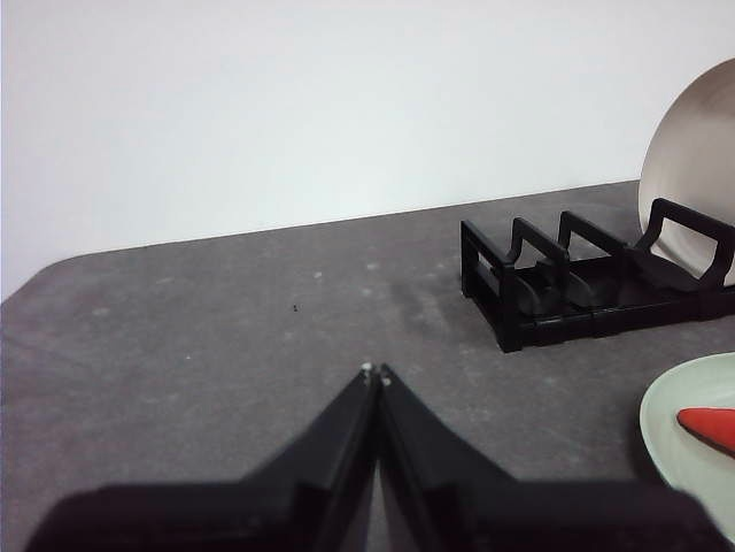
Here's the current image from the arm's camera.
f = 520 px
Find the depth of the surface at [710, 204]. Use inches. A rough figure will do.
20 in.
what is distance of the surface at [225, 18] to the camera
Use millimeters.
676 mm.
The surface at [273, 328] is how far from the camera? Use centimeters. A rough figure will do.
50 cm.
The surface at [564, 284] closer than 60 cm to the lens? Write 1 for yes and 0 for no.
1
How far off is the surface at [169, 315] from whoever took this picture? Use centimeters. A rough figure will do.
55 cm.
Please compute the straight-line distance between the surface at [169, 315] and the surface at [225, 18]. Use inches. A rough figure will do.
16 in.
